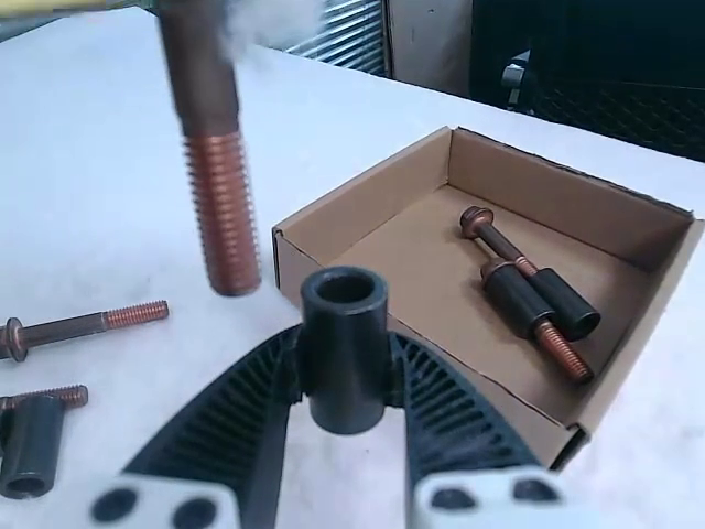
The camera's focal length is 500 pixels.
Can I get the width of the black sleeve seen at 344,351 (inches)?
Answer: roughly 0.9 inches
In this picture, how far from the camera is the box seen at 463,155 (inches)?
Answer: 12.7 inches.
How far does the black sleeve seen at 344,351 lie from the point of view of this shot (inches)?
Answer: It's about 4.5 inches away.
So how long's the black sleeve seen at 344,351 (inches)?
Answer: close to 1.7 inches
